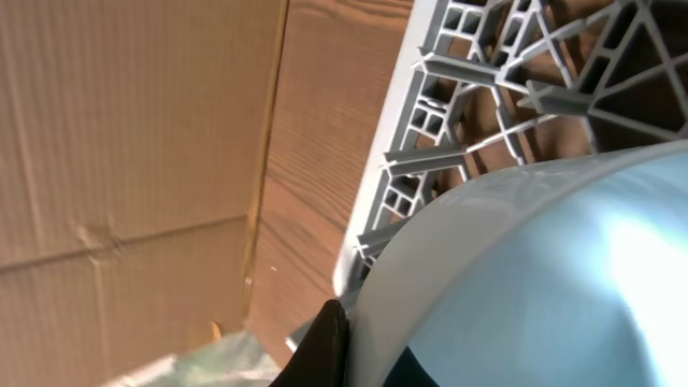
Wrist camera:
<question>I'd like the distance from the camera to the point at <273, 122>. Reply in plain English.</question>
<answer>In camera coordinates, the point at <273, 122> has a depth of 39.9cm.</answer>
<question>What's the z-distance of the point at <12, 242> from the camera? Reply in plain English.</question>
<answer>The distance from the camera to the point at <12, 242> is 29.3cm.</answer>
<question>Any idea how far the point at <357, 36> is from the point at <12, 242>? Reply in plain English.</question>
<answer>The vector from the point at <357, 36> to the point at <12, 242> has a length of 34.1cm.</answer>
